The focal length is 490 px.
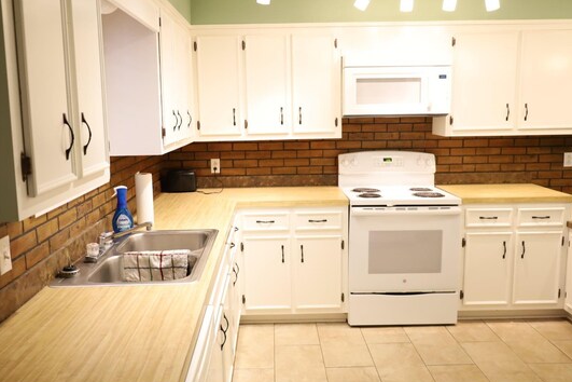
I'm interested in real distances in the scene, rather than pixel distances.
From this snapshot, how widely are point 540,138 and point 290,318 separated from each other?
2430mm

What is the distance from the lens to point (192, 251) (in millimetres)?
2309

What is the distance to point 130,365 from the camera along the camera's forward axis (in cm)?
127

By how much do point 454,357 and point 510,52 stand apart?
7.09ft

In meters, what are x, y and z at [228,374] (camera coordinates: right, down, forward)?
(-0.29, 0.94, 2.54)

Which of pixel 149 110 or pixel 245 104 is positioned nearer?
pixel 149 110

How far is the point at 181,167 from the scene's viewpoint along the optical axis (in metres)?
3.94

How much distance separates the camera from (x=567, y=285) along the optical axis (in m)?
3.51

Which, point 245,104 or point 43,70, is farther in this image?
point 245,104

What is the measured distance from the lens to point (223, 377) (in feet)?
7.43

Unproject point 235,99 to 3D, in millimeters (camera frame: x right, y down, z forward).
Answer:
(-371, -666, 3553)

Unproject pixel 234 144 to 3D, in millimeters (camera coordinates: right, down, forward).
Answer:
(-416, -377, 3909)

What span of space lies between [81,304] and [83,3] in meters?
0.97

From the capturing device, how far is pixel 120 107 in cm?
243

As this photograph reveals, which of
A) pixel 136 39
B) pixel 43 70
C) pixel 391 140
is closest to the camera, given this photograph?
pixel 43 70

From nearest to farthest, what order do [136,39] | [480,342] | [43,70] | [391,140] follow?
[43,70]
[136,39]
[480,342]
[391,140]

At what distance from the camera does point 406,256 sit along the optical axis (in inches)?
134

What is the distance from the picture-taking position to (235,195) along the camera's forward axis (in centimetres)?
359

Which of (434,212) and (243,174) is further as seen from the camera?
(243,174)

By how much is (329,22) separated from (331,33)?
0.13m

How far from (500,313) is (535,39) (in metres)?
2.00

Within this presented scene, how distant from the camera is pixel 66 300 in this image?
5.54 ft

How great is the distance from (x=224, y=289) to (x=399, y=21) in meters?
2.45
